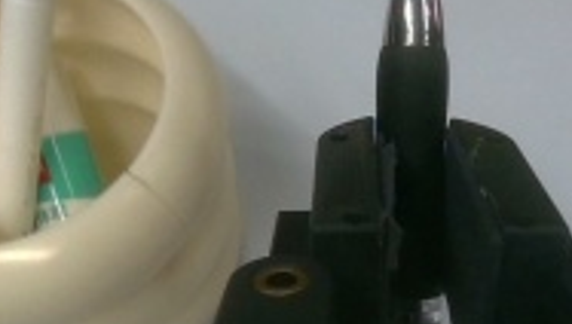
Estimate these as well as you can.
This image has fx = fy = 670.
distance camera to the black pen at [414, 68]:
9.3 centimetres
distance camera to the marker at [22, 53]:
17.4 centimetres
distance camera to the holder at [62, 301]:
15.0 centimetres
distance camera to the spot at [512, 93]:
27.8 centimetres
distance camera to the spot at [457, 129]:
9.6 centimetres
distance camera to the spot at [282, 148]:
26.5 centimetres
